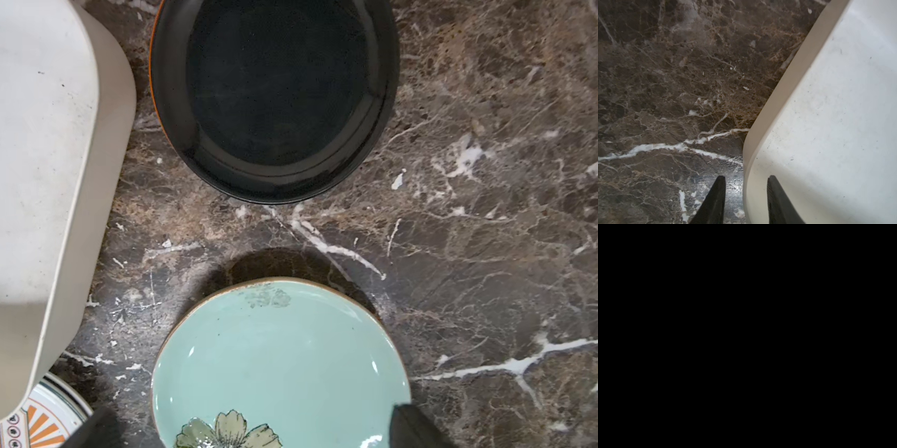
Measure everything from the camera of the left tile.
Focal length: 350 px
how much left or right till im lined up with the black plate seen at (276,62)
16 millimetres right
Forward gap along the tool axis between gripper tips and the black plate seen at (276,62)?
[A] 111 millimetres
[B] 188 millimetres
[B]
